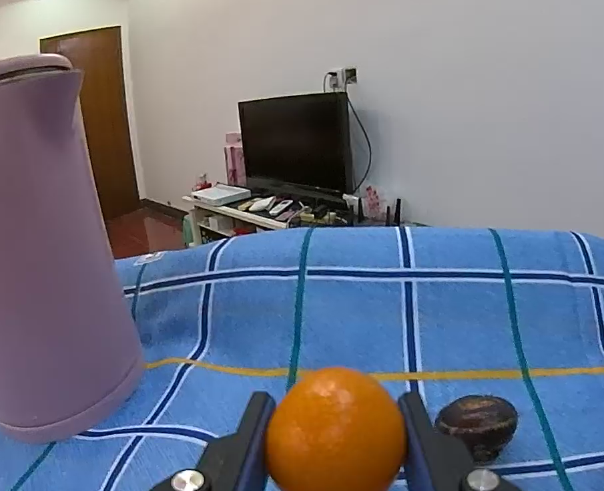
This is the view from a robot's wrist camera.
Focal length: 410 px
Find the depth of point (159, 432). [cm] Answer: ~19.5 cm.
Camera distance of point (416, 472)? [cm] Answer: ~8.0 cm.
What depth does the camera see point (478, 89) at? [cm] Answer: ~125.5 cm.
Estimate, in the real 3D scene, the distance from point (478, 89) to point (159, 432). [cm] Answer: ~141.9 cm.
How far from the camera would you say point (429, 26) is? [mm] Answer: ~1320 mm.
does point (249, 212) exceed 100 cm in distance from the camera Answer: Yes.
